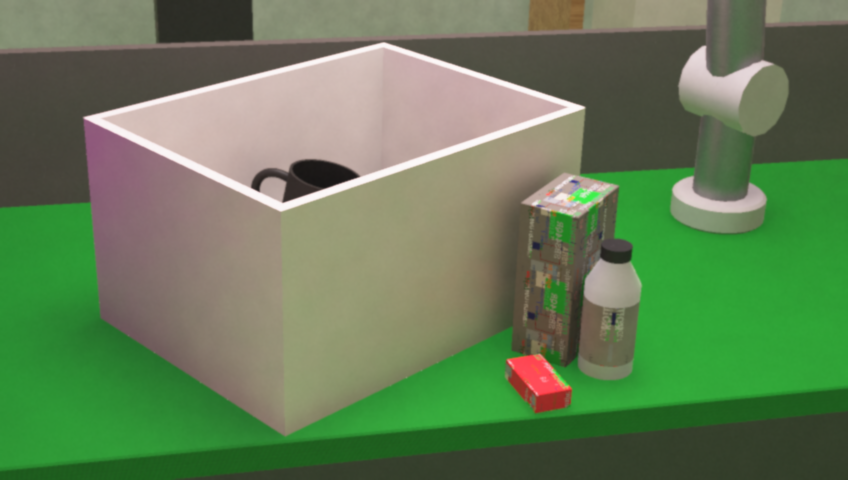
how far away is the box @ <558, 263> from the camera in this shot
(Unit: metres) A rough figure will do. 1.3 m
Check: the bottle @ <610, 313> nearer than 0.8 m to camera? Reply YES or NO. NO
From the camera, how far is the spot at pixel <526, 342>, in metres? A rough figure will do. 1.3 m
Seen from the camera, which is farther off, the spot at pixel <201, 157> or the spot at pixel <777, 134>? the spot at pixel <777, 134>
Estimate how far from the lens the spot at pixel <322, 294> is. (Unit: metres) A rough figure will do. 1.2 m
Identify whichever of the spot at pixel <112, 327> and the spot at pixel <684, 74> lies farther from the camera. the spot at pixel <684, 74>
Find out if the spot at pixel <123, 205> is farther than 3 m from the camera
Reply YES or NO. NO
